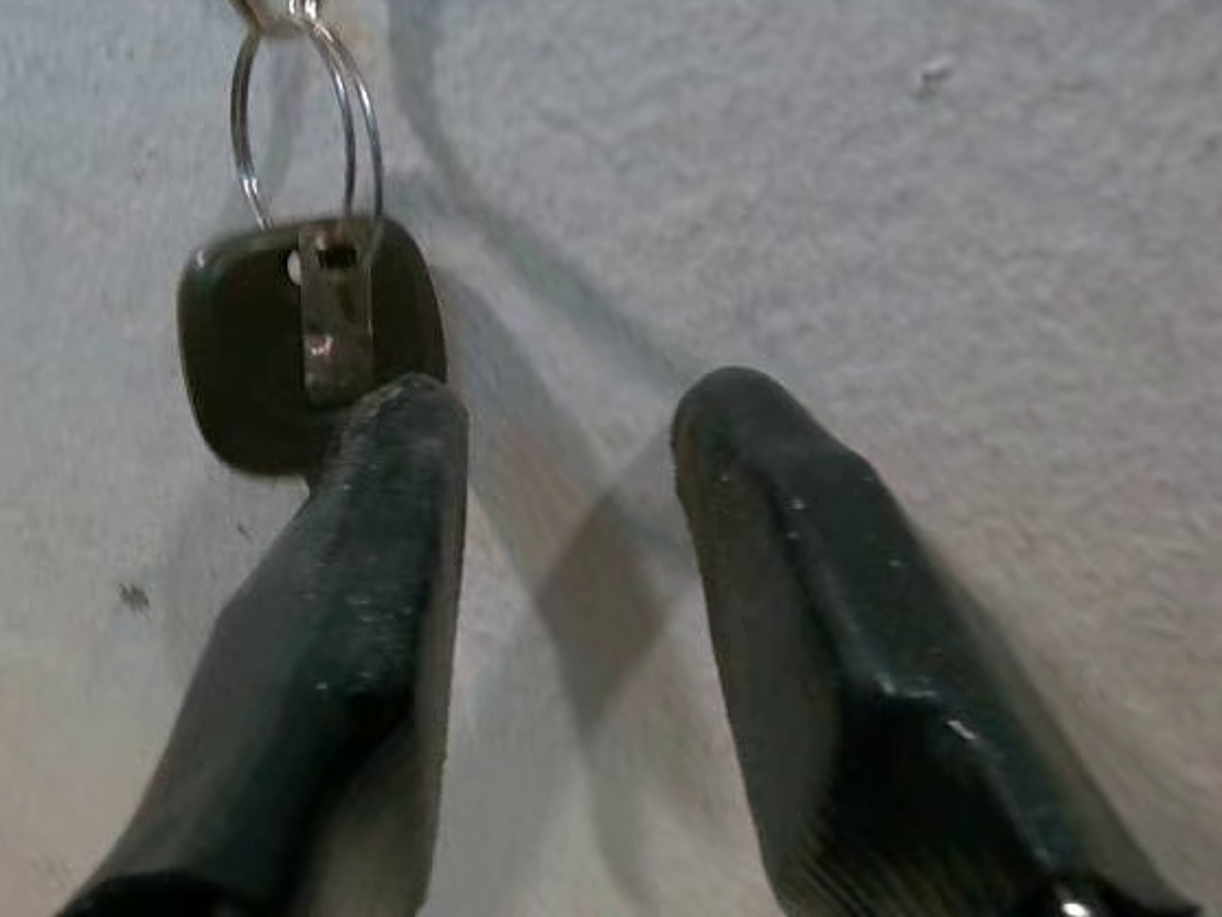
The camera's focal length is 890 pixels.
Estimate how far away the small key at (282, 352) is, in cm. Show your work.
Actual size ≈ 3.4 cm
Endpoints: (186, 369), (439, 325)
Size in the image = √((439 − 186)² + (369 − 325)²) = 257 px
Depth = focal length × actual size / size in the image = 890 × 3.4 / 257 = 11.8 cm
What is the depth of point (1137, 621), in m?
0.090
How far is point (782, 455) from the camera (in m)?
0.096
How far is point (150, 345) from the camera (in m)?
0.142
